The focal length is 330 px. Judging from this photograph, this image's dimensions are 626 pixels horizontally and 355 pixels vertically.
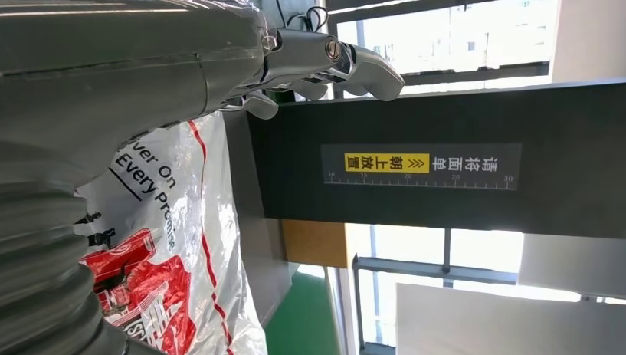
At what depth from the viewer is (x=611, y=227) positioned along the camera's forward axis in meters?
0.289

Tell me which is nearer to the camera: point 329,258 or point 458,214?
point 458,214

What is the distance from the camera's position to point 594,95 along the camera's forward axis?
26.2 cm

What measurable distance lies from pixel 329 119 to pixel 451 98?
4.74 inches

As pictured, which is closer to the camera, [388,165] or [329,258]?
[388,165]

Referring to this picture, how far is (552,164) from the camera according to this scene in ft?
0.942

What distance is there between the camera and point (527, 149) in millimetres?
291

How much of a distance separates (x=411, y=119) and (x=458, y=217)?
110 millimetres

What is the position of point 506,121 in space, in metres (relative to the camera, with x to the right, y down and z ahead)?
(0.170, -0.049, 0.290)

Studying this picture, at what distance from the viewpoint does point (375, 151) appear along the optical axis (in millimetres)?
344

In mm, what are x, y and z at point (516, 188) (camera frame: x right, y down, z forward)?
(188, 10, 305)

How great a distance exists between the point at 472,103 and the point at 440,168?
6.6cm

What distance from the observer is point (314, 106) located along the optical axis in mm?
352

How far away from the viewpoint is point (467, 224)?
1.094ft

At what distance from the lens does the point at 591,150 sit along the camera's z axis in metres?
0.274

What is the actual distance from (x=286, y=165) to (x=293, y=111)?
0.208 feet

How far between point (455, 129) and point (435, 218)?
0.095 m

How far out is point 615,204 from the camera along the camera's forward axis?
281 millimetres

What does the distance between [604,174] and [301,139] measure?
0.278 meters

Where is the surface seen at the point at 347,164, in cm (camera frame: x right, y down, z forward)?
(3.7, -1.4, 36.1)
